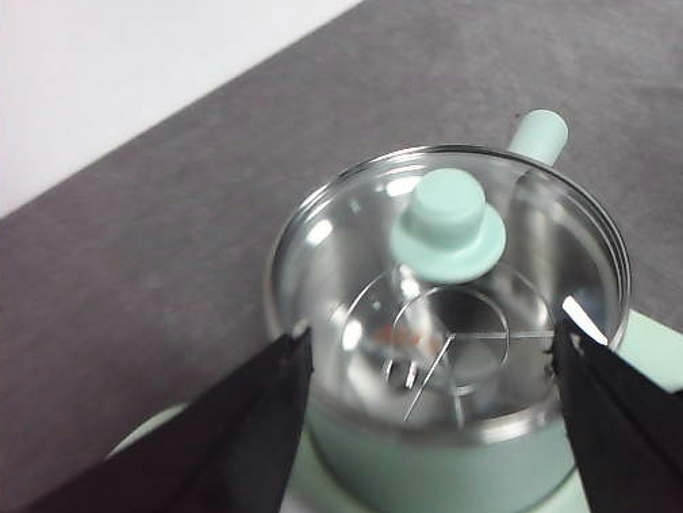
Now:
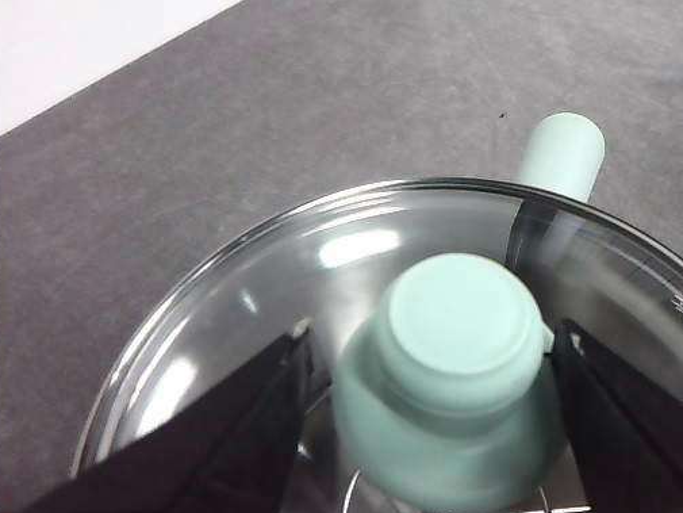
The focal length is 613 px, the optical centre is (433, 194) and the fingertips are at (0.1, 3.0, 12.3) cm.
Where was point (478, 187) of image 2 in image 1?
[475, 150]
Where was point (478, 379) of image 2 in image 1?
[454, 215]
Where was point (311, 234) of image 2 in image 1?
[383, 176]
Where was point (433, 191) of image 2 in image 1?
[449, 158]
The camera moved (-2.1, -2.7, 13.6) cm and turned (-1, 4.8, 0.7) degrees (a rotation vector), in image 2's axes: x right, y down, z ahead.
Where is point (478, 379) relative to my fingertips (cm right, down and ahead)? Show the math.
Match in image 1: (454, 215)
Lens distortion: small
Corrected for the turn = (454, 215) rotated by (1, -4.8, -0.7) degrees = (403, 204)
Parallax in y = 204 − 379 = -175 px
Pixels from centre = 204 − 194 = 10 px
Depth = (focal length × move down − pixels from centre × move ahead) ÷ parallax = (613 × (-2.7) − 10 × 13.6) ÷ (-175) = (-1655.1 − 136) ÷ (-175) = -1791.1 ÷ (-175) = 10.2 cm
Right of the camera = (x − centre x) × depth ÷ focal length = (478 − 433) × 10.2 ÷ 613 = 0.7 cm
Down from the camera = (y − centre y) × depth ÷ focal length = (379 − 194) × 10.2 ÷ 613 = 3.1 cm
From the fingertips = (right, down, depth) − fingertips = (0.7, 3.1, 10.2) − (0.1, 3.0, 12.3) = (0.6, 0.1, -2.1) cm
Between the fingers? yes
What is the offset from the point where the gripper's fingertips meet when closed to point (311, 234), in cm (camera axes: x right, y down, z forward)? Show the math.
Match in image 1: (383, 176)
Lens distortion: small
Corrected for the turn = (383, 176) rotated by (1, -4.8, -0.7) degrees = (330, 166)
Parallax in y = 166 − 234 = -68 px
Pixels from centre = 166 − 194 = -28 px
Depth = (focal length × move down − pixels from centre × move ahead) ÷ parallax = (613 × (-2.7) − (-28) × 13.6) ÷ (-68) = (-1655.1 − (-380.8)) ÷ (-68) = -1274.3 ÷ (-68) = 18.7 cm
Right of the camera = (x − centre x) × depth ÷ focal length = (311 − 433) × 18.7 ÷ 613 = -3.7 cm
Down from the camera = (y − centre y) × depth ÷ focal length = (234 − 194) × 18.7 ÷ 613 = 1.2 cm
From the fingertips = (right, down, depth) − fingertips = (-3.7, 1.2, 18.7) − (0.1, 3.0, 12.3) = (-3.8, -1.8, 6.4) cm
Between the fingers? no
